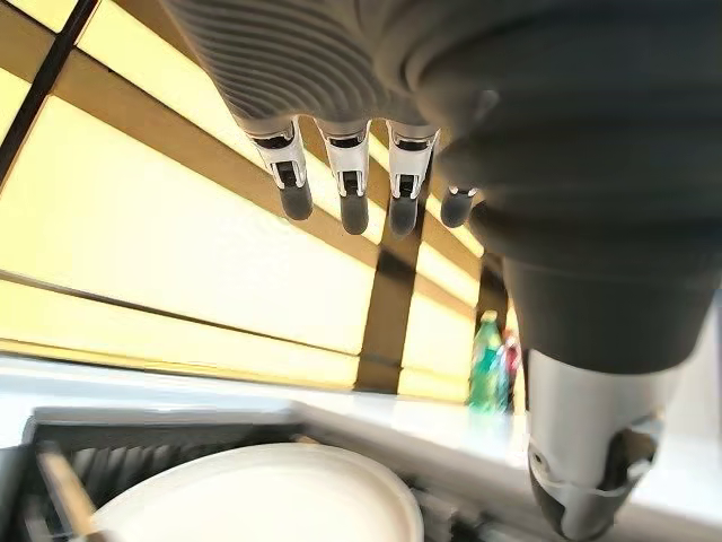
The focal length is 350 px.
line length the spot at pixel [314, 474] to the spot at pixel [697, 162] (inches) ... 11.3
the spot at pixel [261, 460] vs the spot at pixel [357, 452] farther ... spot at pixel [357, 452]
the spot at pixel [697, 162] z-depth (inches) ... 1.8
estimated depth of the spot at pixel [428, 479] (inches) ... 10.5
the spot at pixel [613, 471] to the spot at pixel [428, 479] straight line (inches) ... 8.5
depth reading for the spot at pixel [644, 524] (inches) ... 7.4
